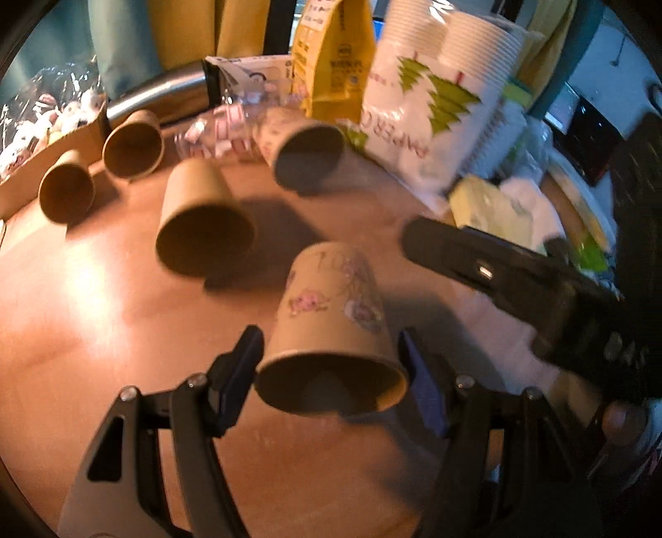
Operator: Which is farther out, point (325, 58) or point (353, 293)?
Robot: point (325, 58)
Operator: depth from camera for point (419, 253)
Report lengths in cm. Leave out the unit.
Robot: 9.0
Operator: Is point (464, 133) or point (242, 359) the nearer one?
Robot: point (242, 359)
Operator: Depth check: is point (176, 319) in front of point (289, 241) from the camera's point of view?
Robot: yes
